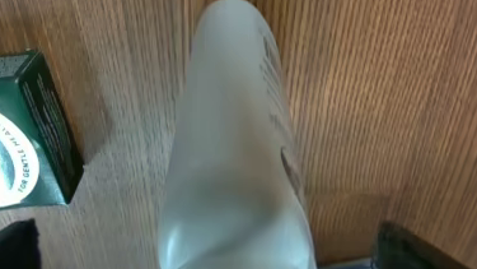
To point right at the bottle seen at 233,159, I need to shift 1cm right and 3cm up.
